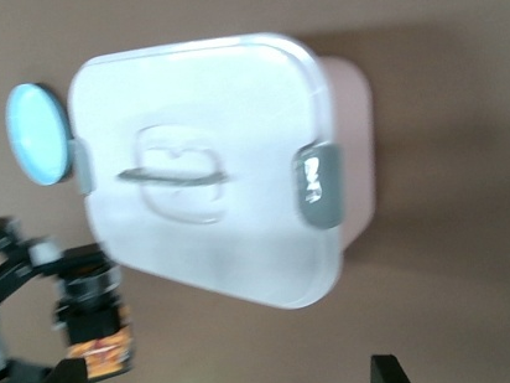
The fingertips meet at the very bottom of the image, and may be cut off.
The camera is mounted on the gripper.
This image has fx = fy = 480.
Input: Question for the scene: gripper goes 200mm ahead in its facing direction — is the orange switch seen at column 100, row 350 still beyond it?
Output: no
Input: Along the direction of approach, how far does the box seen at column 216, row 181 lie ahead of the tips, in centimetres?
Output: 27.5cm
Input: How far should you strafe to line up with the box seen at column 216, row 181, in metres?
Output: 0.028m to the left
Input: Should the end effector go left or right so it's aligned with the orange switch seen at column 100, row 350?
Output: left
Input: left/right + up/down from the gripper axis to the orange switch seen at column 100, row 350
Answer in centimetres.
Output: 8.0cm to the left / 4.4cm down
